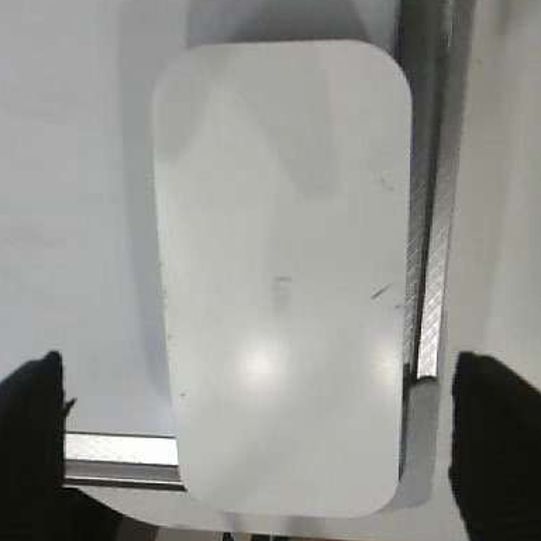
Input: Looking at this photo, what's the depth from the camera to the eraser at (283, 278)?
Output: ~0.174 m
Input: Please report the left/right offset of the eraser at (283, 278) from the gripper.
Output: 0.009 m to the right
